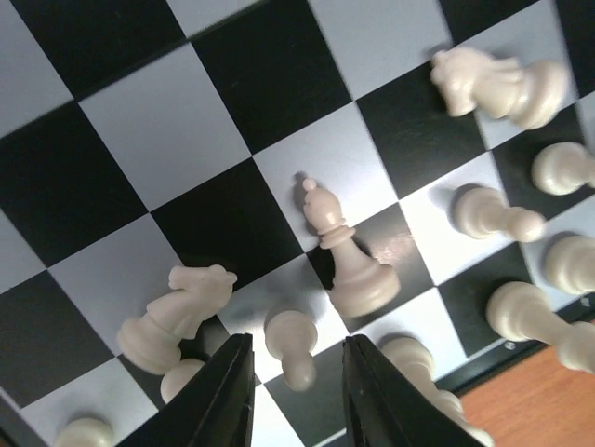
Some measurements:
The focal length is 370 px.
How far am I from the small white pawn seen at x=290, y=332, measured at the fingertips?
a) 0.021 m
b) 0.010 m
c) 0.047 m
b)

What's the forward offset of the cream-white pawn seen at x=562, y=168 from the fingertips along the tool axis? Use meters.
0.032 m

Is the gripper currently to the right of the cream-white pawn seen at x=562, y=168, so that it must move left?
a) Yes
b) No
b)

